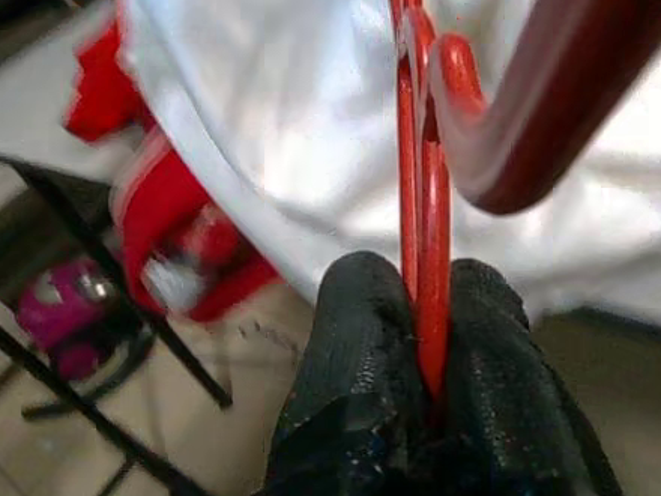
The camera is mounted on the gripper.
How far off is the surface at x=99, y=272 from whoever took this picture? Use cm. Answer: 119.7cm.
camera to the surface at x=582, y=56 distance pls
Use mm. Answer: 46mm.
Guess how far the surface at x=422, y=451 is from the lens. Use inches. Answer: 2.4in.
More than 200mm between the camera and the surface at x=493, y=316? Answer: No.
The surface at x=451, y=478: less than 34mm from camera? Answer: No.
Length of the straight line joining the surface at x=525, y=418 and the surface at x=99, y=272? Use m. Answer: 1.227m.
